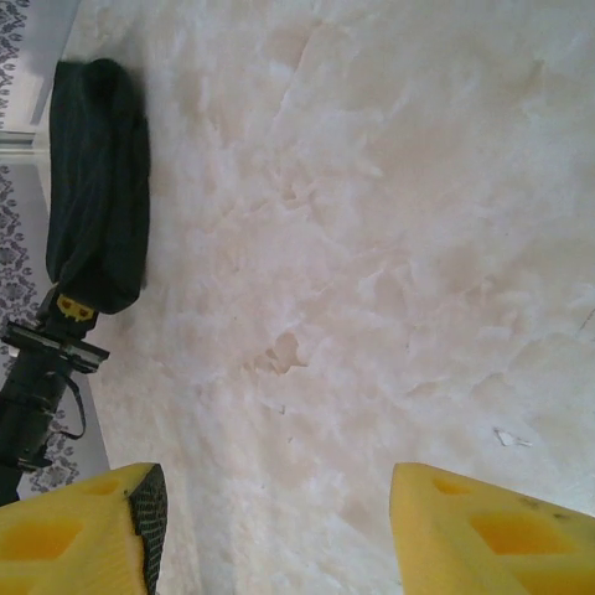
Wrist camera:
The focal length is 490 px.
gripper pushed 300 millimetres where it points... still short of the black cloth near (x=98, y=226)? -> yep
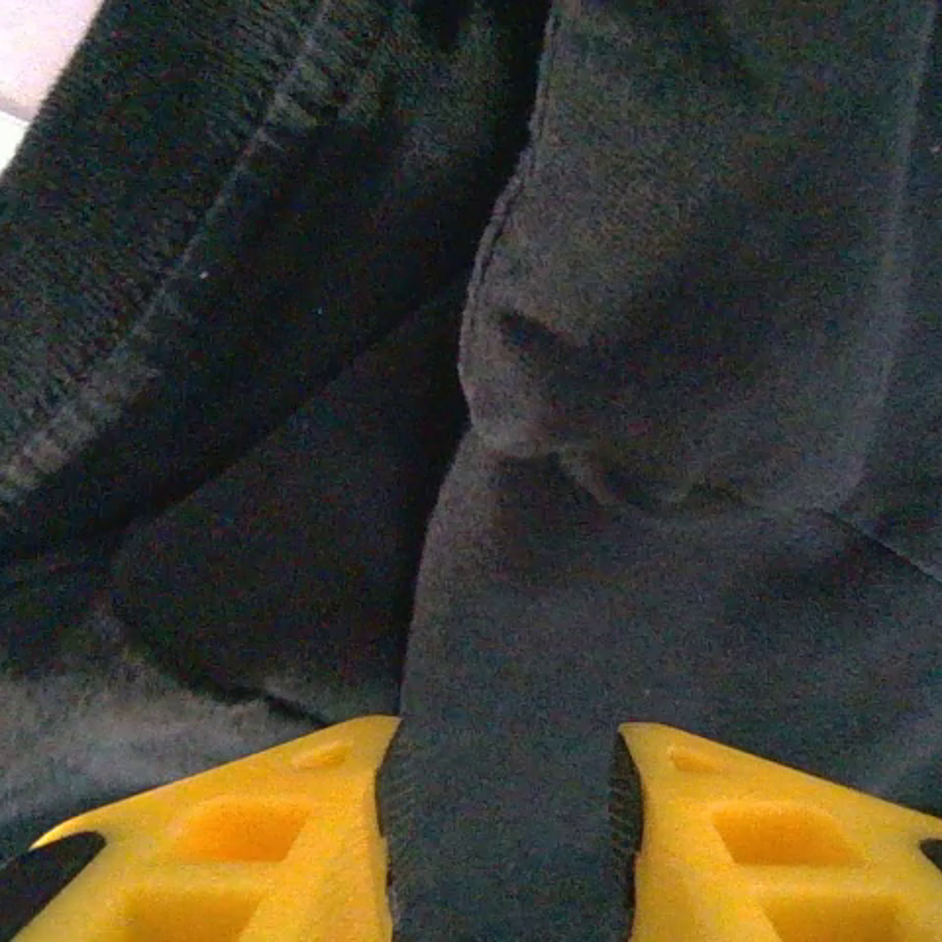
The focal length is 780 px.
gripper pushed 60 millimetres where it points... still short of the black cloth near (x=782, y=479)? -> nope
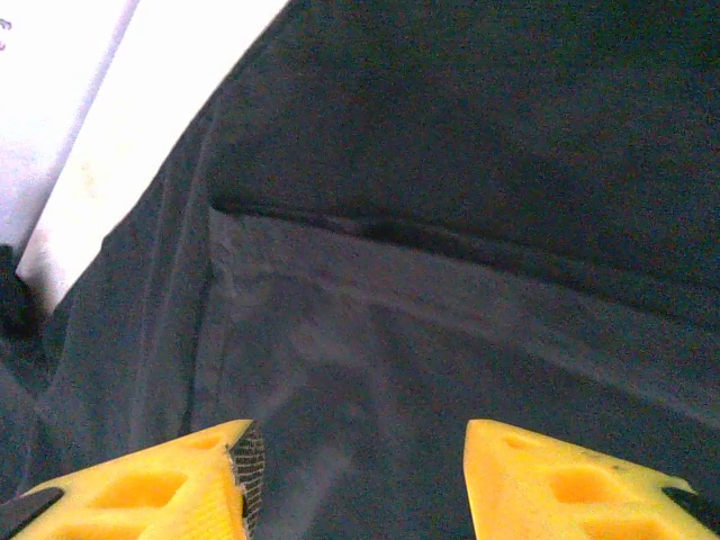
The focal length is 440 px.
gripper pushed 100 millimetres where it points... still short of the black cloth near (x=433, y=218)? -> nope
